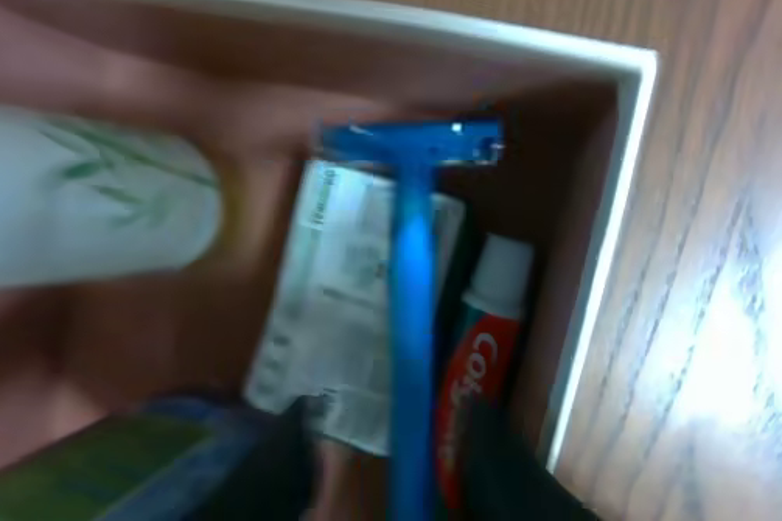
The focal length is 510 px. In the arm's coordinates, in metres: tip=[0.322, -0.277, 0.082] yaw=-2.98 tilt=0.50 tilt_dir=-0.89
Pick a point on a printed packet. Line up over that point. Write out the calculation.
Printed packet: pixel (335, 311)
Spot straight below the gripper: (439, 331)
Gap right in the image ≈ -0.029 m
Gap up in the image ≈ 0.010 m
Image right, in the arm's axes = (cos(yaw), sin(yaw)) = (cos(-2.98), sin(-2.98)) = (-0.987, -0.161)
Image up, in the arm's axes = (-sin(yaw), cos(yaw)) = (0.161, -0.987)
Move = gap right · image right + gap up · image up = -0.029 · (-0.987, -0.161) + 0.010 · (0.161, -0.987) = (0.030, -0.005) m
Target = tip + move = (0.322, -0.277) + (0.030, -0.005) = (0.352, -0.282) m
Length of the move = √(0.030² + (-0.005)²) = 0.030 m
Already lined up (within 0.02 m)? 0.030 ≥ 0.02, so no
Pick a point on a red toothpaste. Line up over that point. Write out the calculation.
Red toothpaste: pixel (482, 372)
Spot straight below the gripper: (439, 331)
Gap right in the image ≈ 0.018 m
Gap up in the image ≈ -0.004 m
Image right, in the arm's axes = (cos(yaw), sin(yaw)) = (cos(-2.98), sin(-2.98)) = (-0.987, -0.161)
Image up, in the arm's axes = (-sin(yaw), cos(yaw)) = (0.161, -0.987)
Move = gap right · image right + gap up · image up = 0.018 · (-0.987, -0.161) + (-0.004) · (0.161, -0.987) = (-0.018, 0.001) m
Target = tip + move = (0.322, -0.277) + (-0.018, 0.001) = (0.304, -0.276) m
Length of the move = √((-0.018)² + 0.001²) = 0.018 m
Already lined up (within 0.02 m)? 0.018 < 0.02, so yes
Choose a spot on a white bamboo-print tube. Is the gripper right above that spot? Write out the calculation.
White bamboo-print tube: pixel (33, 195)
Spot straight below the gripper: (439, 331)
Gap right in the image ≈ -0.082 m
Gap up in the image ≈ 0.043 m
Image right, in the arm's axes = (cos(yaw), sin(yaw)) = (cos(-2.98), sin(-2.98)) = (-0.987, -0.161)
Image up, in the arm's axes = (-sin(yaw), cos(yaw)) = (0.161, -0.987)
Move = gap right · image right + gap up · image up = -0.082 · (-0.987, -0.161) + 0.043 · (0.161, -0.987) = (0.088, -0.029) m
Target = tip + move = (0.322, -0.277) + (0.088, -0.029) = (0.410, -0.306) m
Length of the move = √(0.088² + (-0.029)²) = 0.093 m
Lined up (within 0.02 m)? 0.093 ≥ 0.02, so no
